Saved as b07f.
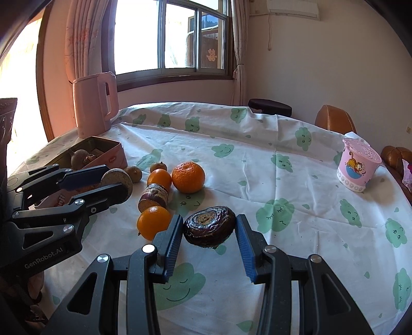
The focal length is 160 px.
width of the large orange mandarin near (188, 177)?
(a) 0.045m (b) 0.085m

a

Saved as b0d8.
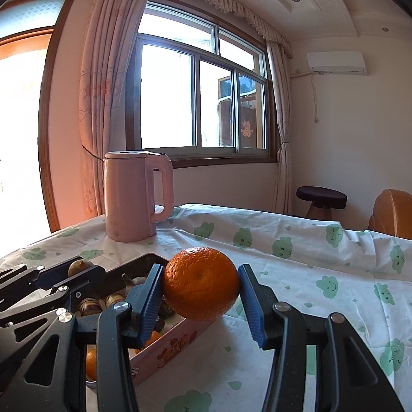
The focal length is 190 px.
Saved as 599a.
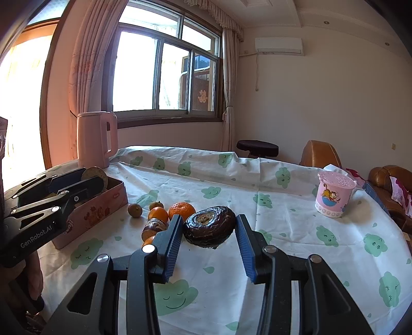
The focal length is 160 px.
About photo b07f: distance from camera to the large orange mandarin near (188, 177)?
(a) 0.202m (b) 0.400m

a

